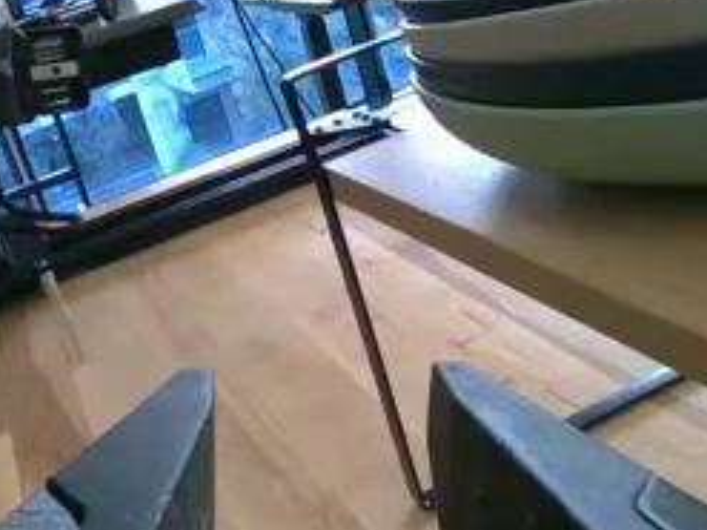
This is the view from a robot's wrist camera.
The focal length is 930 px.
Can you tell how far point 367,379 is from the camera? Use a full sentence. Judging by eye, point 367,379 is 0.486 meters from the camera.
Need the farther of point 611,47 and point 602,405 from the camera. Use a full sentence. Between point 602,405 and point 611,47, the one that lies farther from the camera is point 602,405.
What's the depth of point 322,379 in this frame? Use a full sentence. The distance from the camera to point 322,379 is 0.497 meters.
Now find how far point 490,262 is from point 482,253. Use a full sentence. The segment joining point 482,253 and point 490,262 has a length of 0.004 meters.
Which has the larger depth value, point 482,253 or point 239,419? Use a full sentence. From the camera's viewpoint, the farther of point 482,253 and point 239,419 is point 239,419.
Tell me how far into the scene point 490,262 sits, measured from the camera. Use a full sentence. Along the camera's viewing axis, point 490,262 is 0.244 meters out.
